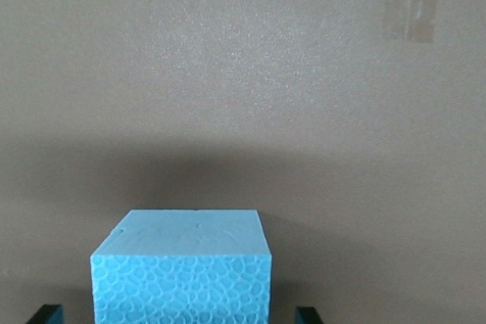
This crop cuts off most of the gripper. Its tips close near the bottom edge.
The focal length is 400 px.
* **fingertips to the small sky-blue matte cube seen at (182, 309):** 4cm
